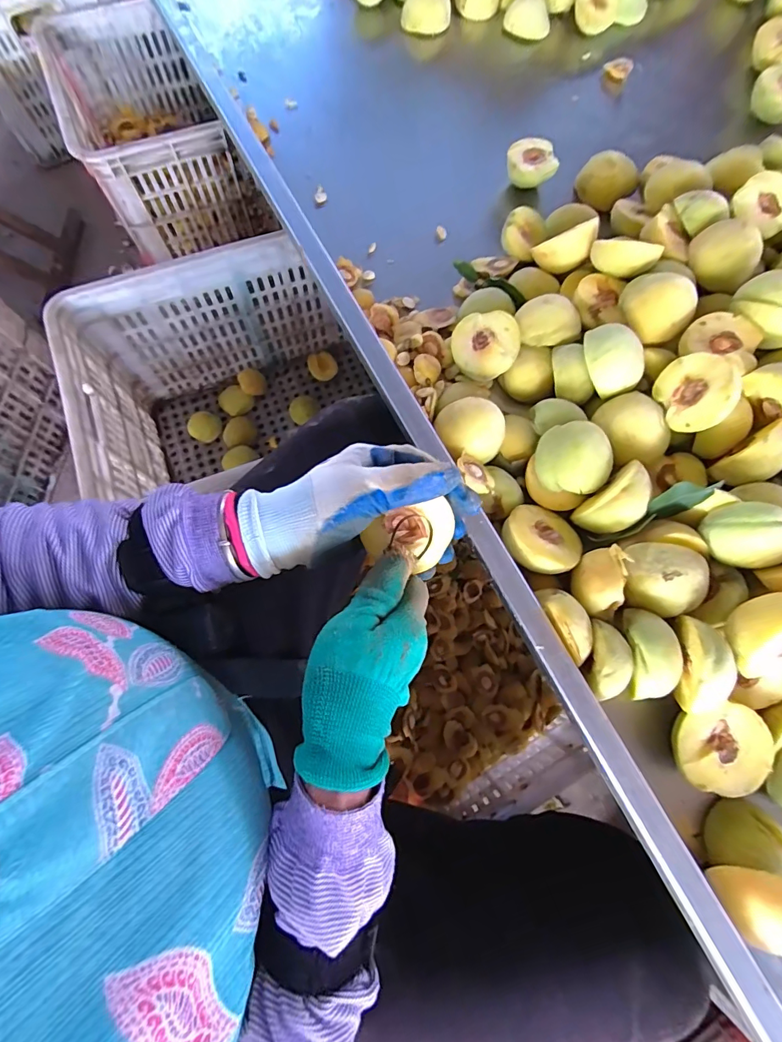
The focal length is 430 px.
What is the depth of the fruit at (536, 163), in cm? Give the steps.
Opposite edges: (506, 163), (559, 163)
Actual span ≈ 6.0 cm
Span in the image = 559 − 506 = 53 px
Distance = focal length × actual span ÷ span in the image = 430 × 6.0 ÷ 53 = 48.7 cm
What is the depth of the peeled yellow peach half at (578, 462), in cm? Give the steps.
Opposite edges: (533, 458), (613, 458)
Actual span ≈ 6.7 cm
Span in the image = 613 − 533 = 80 px
Distance = focal length × actual span ÷ span in the image = 430 × 6.7 ÷ 80 = 36.0 cm
